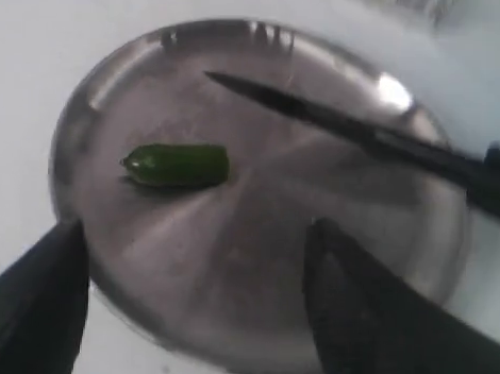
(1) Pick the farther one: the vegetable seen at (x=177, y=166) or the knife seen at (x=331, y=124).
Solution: The knife
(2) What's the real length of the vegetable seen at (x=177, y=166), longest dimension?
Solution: 64mm
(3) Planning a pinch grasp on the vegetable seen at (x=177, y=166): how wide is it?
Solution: 25mm
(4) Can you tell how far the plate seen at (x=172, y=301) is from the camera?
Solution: 280mm
